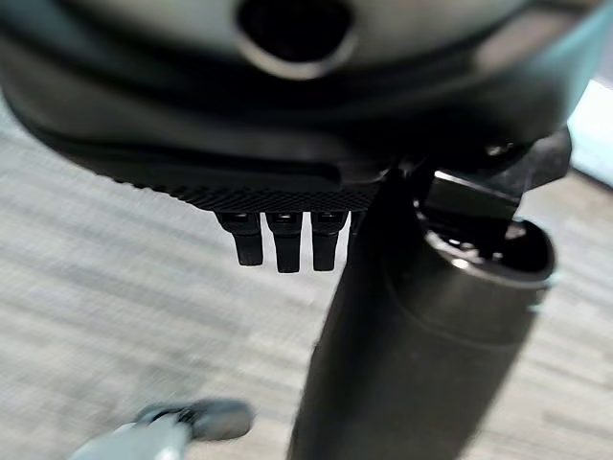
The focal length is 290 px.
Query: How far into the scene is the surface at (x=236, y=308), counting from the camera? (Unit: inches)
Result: 23.6 in
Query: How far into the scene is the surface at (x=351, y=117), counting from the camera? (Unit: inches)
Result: 2.1 in
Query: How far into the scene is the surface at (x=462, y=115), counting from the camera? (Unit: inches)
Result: 2.0 in
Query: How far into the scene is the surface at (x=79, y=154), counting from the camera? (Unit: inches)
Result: 2.3 in
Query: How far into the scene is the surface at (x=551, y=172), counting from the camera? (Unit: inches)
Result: 2.4 in
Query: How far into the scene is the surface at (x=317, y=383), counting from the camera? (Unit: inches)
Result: 3.2 in
